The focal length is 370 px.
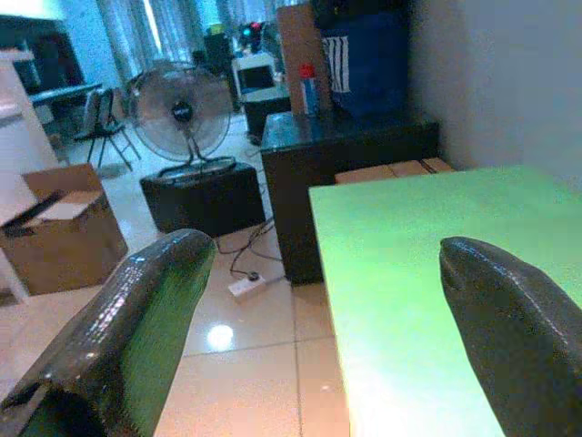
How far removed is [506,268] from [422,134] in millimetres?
1031

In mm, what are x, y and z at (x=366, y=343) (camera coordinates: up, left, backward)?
(-132, -80, -403)

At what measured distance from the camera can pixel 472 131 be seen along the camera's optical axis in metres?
0.880

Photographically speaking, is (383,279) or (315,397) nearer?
(383,279)

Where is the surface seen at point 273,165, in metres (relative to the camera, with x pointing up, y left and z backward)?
(0.160, 0.058, -1.043)

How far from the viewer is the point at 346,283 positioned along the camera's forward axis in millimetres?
491

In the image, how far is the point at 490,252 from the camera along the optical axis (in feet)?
0.277

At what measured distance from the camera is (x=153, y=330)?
7.0 centimetres

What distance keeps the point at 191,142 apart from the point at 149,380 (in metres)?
1.576

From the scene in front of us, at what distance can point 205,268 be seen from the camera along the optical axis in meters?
0.098

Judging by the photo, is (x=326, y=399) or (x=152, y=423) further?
(x=326, y=399)

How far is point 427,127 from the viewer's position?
1.018 meters

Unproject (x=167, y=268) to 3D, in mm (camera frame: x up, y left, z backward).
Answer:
(-10, 26, -77)

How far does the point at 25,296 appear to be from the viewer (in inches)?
55.60

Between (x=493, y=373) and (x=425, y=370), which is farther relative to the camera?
(x=425, y=370)

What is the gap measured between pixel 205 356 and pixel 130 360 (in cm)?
108.4

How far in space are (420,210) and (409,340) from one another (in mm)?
288

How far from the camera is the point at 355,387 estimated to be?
14.12 inches

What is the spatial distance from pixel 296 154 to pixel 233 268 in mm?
580

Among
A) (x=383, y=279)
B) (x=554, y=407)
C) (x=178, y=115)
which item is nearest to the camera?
(x=554, y=407)

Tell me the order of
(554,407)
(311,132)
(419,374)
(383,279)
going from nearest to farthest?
1. (554,407)
2. (419,374)
3. (383,279)
4. (311,132)

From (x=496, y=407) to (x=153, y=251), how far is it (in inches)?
3.18

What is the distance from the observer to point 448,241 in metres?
0.098
